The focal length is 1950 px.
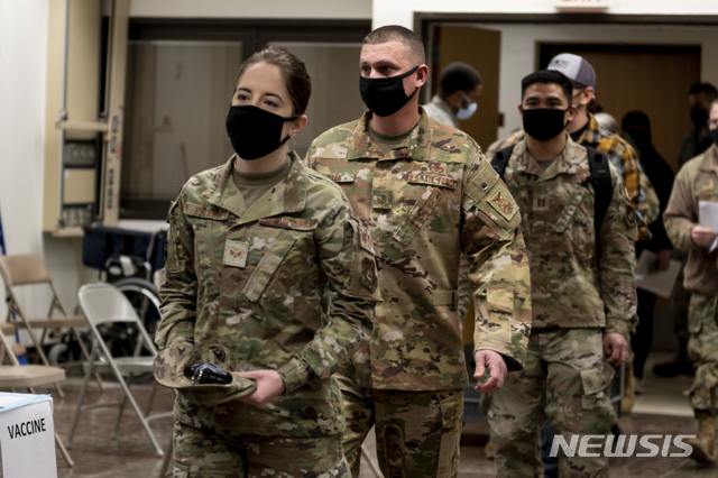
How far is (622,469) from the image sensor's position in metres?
10.9

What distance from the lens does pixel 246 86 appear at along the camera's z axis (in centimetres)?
468

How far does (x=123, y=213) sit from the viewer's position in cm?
1782

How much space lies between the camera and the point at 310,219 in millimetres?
4591

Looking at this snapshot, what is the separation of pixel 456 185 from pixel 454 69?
629cm

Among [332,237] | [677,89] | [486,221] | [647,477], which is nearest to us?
[332,237]

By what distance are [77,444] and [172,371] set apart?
7.33 meters

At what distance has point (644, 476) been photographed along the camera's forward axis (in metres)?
10.6

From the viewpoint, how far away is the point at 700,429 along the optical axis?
10.8 m

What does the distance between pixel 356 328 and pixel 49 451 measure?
2031mm

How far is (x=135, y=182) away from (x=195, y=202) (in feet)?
44.0

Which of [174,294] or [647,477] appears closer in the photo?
[174,294]

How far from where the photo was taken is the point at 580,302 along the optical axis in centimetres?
749

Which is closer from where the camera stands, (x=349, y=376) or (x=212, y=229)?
(x=212, y=229)

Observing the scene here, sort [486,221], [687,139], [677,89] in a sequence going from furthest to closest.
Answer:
[677,89] → [687,139] → [486,221]

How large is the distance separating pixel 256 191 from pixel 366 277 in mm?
338

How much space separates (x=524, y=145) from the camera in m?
7.77

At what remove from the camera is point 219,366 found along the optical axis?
14.4 ft

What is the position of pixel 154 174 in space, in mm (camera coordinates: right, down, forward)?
(-1892, -596, 17979)

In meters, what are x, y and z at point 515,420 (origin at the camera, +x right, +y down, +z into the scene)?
(0.61, 0.70, 7.55)

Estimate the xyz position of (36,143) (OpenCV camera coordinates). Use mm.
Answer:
(-2685, -799, 16196)

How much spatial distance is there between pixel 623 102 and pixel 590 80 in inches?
426

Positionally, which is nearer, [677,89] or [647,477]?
[647,477]
